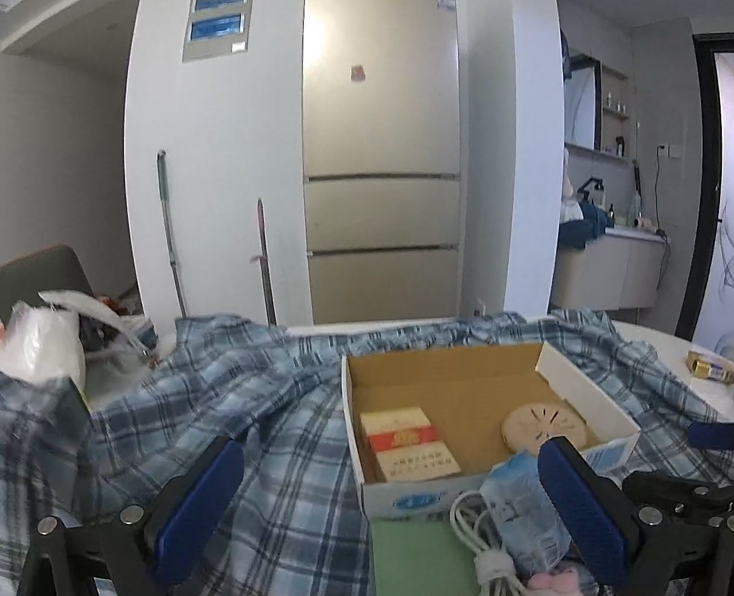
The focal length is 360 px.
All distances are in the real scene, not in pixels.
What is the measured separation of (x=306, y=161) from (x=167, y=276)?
100.4 centimetres

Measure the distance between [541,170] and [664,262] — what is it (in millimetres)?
988

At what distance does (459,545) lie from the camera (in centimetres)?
17.9

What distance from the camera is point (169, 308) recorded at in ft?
5.359

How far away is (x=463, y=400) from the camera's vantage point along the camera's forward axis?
348 millimetres

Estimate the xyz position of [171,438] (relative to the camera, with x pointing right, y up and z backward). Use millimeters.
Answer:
(-184, -124, -275)

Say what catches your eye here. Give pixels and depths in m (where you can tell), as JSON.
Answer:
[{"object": "fridge", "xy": [380, 148], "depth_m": 1.088}, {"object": "grey chair", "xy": [39, 281]}, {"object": "open cardboard box", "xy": [588, 403], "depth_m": 0.296}, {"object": "white coiled cable", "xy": [490, 576]}, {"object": "white plastic bag", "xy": [44, 345]}, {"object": "blue tissue pack", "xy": [525, 518], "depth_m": 0.159}]

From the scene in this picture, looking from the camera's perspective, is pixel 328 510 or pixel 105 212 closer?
pixel 328 510

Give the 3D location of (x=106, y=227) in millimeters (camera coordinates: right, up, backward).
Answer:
(-2462, 733, -2664)

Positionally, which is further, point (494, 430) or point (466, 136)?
point (466, 136)

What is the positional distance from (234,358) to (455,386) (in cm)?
25.6

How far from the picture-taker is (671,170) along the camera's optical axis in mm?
1422

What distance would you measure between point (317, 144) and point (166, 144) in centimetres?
90.2

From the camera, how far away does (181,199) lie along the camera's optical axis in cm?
148.8

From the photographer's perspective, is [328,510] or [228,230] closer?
[328,510]

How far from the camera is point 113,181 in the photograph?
2.732 meters

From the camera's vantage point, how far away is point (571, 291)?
1.433 m

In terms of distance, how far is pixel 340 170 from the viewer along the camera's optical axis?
109.4cm
